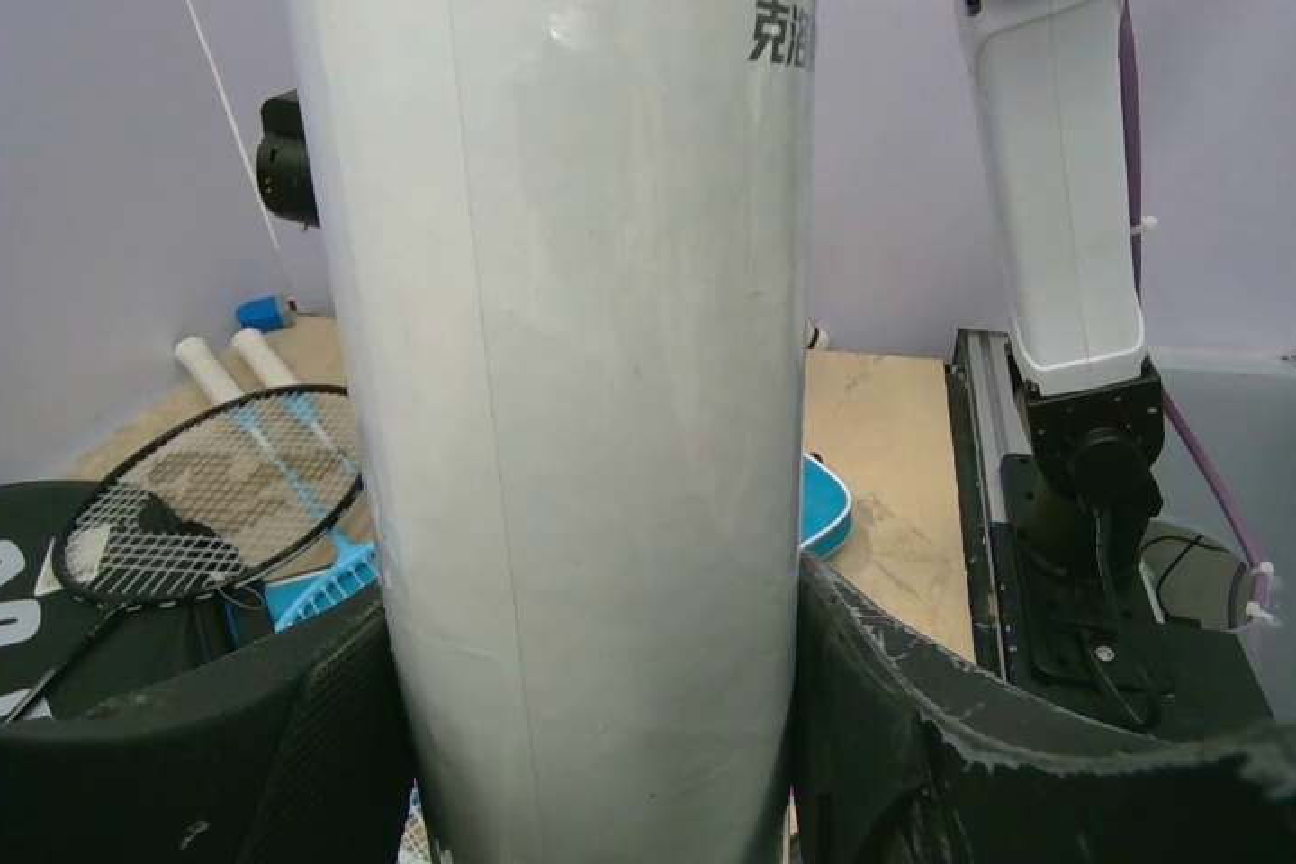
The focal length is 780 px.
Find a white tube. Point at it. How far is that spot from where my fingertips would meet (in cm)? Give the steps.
Where the fingertips would meet: at (627, 570), depth ~ 14.8 cm
White tube: at (558, 143), depth ~ 6.8 cm
Forward = object depth - fingertip depth = 6.8 - 14.8 = -8.0 cm
Right of the fingertips ~ -0.2 cm
Down from the fingertips ~ -5.1 cm
Straight-line distance = sqrt(forward**2 + right**2 + down**2) = sqrt((-8.0)**2 + (-0.2)**2 + (-5.1)**2) = 9.5 cm
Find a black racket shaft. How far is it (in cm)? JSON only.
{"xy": [114, 612], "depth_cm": 44.9}
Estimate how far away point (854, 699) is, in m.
0.097
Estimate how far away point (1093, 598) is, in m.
0.447
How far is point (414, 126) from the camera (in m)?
0.070
